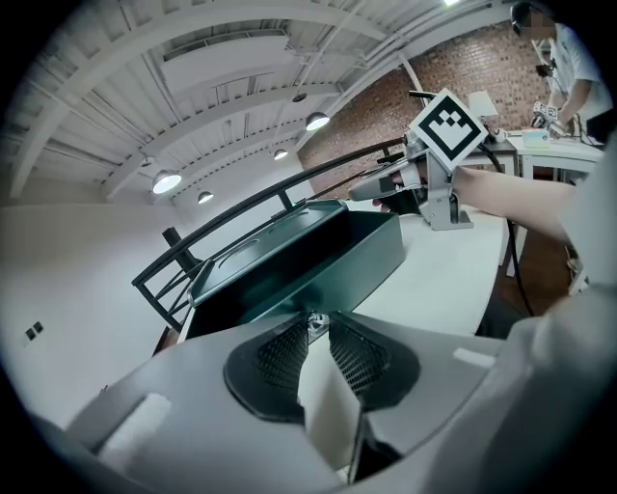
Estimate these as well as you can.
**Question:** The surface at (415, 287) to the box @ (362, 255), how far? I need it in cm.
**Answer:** 7.1

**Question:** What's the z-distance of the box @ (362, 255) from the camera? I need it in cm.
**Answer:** 13.6

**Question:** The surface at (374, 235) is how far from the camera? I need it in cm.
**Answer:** 13.8

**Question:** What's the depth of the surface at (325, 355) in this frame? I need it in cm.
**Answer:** 11.6

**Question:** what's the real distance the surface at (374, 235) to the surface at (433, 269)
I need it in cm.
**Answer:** 8.3

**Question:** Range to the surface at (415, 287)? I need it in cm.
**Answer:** 13.2

